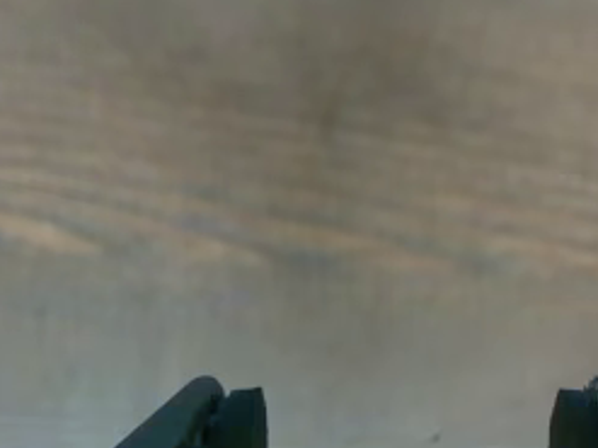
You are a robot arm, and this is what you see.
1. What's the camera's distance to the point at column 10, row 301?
The depth is 14.0 inches.
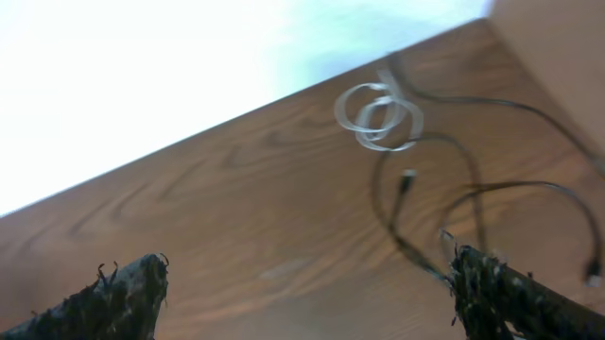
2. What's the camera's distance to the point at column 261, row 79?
The depth is 21.7 inches.
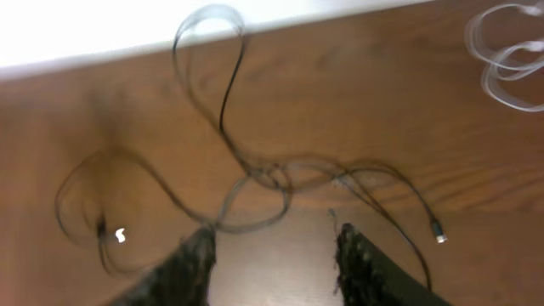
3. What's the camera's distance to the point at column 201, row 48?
The depth is 22.6 inches.
